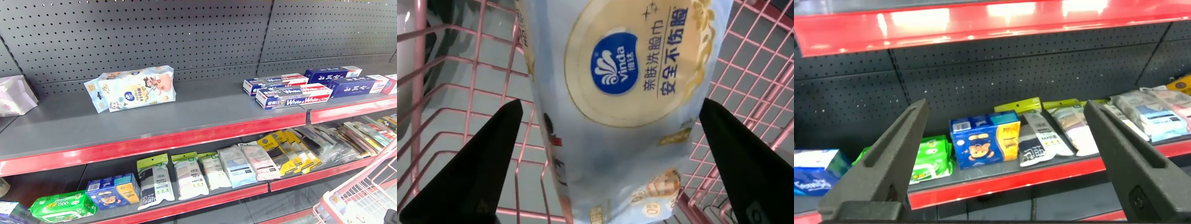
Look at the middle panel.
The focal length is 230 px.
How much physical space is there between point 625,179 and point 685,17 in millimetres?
75

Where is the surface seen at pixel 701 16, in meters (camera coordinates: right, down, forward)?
(0.038, -0.034, 0.081)

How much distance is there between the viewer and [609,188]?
112 mm

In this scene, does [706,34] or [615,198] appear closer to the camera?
[706,34]

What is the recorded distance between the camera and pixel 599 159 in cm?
10.3

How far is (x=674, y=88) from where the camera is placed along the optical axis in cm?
9.2

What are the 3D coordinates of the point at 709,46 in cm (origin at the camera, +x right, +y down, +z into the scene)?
(4.4, -2.5, 8.8)

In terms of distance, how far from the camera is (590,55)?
7.8 cm

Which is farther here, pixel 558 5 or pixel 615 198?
pixel 615 198

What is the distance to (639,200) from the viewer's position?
120mm

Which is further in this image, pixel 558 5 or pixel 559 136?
pixel 559 136

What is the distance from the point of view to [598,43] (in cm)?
7.7

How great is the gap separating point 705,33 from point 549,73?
6.0cm

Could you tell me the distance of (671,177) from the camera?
0.390ft

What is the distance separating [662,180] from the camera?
0.12m

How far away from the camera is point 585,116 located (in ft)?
0.30

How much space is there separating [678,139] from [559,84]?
61mm

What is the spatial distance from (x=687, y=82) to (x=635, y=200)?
67 millimetres

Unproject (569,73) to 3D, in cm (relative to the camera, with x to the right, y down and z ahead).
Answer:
(-0.9, -1.4, 8.1)

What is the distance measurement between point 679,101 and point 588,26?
4.9 centimetres

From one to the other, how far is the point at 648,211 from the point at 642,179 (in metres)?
0.03
